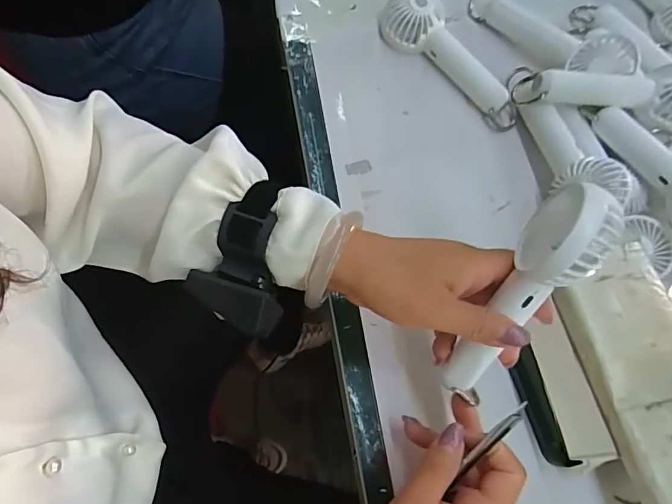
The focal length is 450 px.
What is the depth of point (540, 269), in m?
0.270
